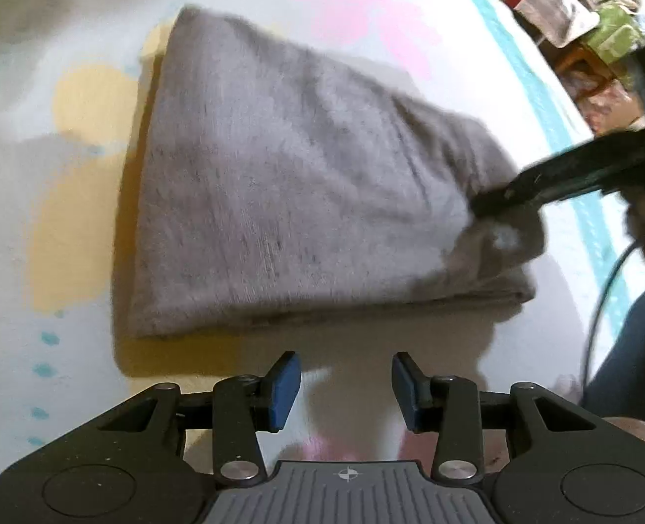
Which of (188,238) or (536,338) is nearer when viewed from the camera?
(188,238)

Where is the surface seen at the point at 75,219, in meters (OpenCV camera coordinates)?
(-0.137, -0.025, 0.173)

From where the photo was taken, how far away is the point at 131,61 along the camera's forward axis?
9.06 inches

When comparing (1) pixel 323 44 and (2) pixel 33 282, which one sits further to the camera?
(1) pixel 323 44

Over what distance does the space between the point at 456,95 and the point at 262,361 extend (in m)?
0.371

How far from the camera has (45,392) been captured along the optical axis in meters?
0.134

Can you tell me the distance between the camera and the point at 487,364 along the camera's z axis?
0.242 metres

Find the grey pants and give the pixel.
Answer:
(300, 178)

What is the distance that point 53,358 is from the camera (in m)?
0.142

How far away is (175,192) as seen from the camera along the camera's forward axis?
150 millimetres

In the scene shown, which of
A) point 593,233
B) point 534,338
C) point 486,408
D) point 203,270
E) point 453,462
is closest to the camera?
point 453,462

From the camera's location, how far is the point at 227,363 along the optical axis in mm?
177

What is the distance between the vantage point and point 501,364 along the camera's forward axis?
0.247 m

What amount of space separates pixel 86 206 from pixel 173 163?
0.225 feet

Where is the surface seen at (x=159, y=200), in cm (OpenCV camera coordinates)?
(-6.9, -2.7, 14.7)

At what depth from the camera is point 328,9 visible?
376 mm

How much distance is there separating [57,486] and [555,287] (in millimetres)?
390

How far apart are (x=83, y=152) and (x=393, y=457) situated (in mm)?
257
